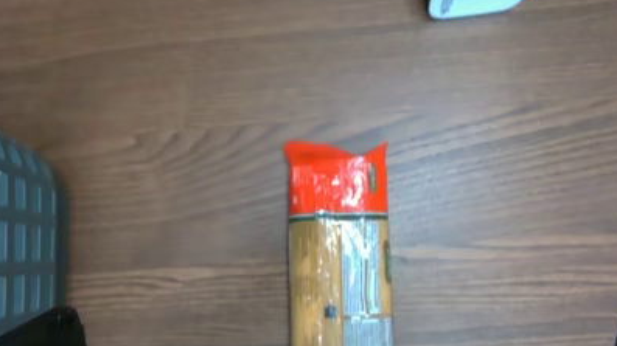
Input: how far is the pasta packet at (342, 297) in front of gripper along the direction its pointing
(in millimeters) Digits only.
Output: 242
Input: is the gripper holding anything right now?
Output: No, nothing is visibly held by the gripper.
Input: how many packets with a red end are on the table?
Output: There is one packet with a red end.
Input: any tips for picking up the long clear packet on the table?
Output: Grip it gently around the middle of its body, since the contents look like thin sticks that could snap and the wrapper is slippery.
